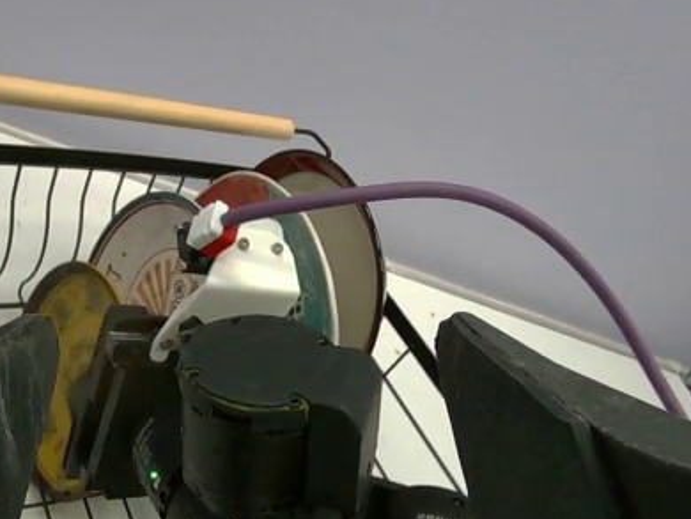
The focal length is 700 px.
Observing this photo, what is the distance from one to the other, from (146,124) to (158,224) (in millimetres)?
347

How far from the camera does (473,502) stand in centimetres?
13.1

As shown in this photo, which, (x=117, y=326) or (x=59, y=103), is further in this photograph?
(x=59, y=103)

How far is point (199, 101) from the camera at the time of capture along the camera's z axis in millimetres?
742

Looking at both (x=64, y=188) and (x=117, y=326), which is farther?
(x=64, y=188)

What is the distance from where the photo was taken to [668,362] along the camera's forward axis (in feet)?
3.553

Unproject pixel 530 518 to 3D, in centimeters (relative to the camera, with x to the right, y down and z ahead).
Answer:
(2.6, 3.7, 10.3)

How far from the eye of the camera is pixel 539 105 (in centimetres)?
79.3

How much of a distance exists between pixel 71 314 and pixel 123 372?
6.17 inches

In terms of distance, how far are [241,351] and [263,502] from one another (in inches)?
2.03

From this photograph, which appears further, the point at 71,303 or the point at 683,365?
the point at 683,365

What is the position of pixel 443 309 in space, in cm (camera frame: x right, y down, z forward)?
(12.0, 6.1, 87.7)

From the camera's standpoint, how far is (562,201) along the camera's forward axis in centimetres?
88.0

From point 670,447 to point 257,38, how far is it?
685mm

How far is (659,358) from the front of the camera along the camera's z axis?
1.081 m

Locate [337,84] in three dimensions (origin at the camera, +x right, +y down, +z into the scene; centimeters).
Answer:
(-1.0, -18.9, 74.9)

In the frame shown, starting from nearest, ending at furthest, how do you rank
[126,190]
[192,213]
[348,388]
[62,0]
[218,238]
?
[348,388], [218,238], [192,213], [62,0], [126,190]

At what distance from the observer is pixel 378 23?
71.1 centimetres

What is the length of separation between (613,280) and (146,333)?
79.8 centimetres

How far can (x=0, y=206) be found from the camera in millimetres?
613

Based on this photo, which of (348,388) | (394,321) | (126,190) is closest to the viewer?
(348,388)

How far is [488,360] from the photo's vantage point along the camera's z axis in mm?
122

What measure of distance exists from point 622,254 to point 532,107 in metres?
0.271
